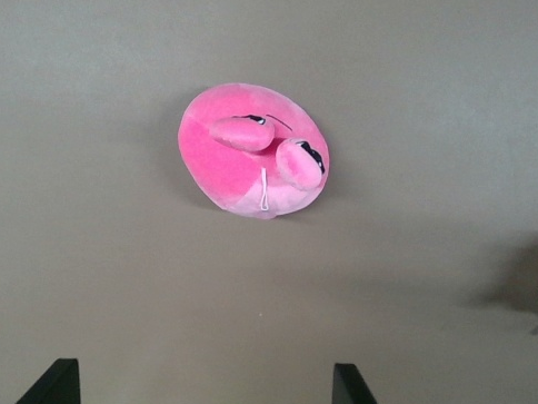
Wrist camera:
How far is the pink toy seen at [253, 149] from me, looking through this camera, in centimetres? 42 centimetres
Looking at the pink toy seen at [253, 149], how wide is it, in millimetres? 154 millimetres
